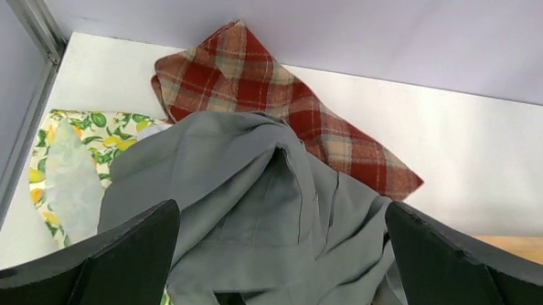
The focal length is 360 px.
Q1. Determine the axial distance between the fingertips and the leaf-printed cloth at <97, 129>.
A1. About 9.9in along the axis.

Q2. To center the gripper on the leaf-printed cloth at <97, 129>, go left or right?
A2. Hmm, left.

